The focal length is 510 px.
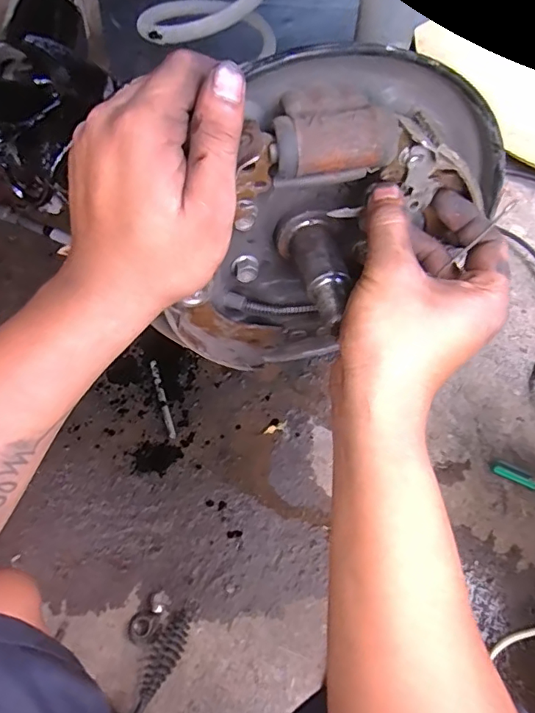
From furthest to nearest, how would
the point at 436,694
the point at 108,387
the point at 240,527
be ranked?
the point at 108,387 → the point at 240,527 → the point at 436,694

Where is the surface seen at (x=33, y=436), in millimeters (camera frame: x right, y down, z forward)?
(-103, 36, 226)

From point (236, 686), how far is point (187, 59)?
66.1 centimetres

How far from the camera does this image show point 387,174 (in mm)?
275

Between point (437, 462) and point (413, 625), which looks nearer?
point (413, 625)

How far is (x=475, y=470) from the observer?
753mm

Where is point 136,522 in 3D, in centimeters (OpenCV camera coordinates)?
(-18.5, 23.4, 72.1)

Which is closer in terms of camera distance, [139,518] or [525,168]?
[139,518]

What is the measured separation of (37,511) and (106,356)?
588 millimetres

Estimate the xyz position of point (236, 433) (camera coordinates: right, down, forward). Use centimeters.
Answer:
(-4.8, 11.9, 78.9)

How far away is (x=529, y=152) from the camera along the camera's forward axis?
1087 mm

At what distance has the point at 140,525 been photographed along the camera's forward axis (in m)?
0.719

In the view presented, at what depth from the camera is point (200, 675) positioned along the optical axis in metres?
0.622

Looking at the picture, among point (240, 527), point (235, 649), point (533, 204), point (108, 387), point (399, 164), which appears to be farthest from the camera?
point (533, 204)

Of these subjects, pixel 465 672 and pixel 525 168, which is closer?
pixel 465 672

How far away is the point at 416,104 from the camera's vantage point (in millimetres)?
265

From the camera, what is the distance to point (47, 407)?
0.226 m

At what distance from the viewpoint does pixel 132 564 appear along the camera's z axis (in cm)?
69.2

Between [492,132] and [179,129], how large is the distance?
17.2 centimetres

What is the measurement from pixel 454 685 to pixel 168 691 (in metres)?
0.514

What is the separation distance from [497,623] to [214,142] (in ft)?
2.243

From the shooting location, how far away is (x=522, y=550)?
0.703m

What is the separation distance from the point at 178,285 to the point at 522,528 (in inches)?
26.67
